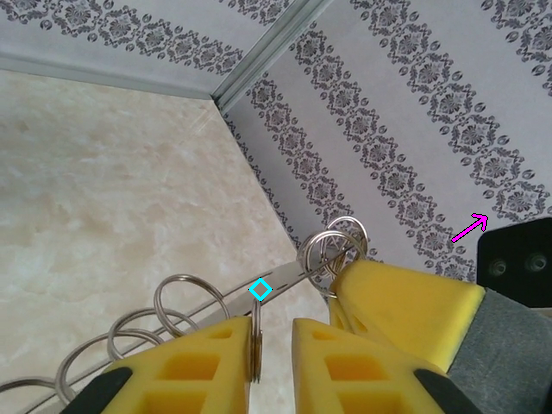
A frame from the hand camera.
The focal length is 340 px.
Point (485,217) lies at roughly 52 cm from the camera.
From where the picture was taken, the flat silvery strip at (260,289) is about 51 cm away.
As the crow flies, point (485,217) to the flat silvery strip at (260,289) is 37 cm.
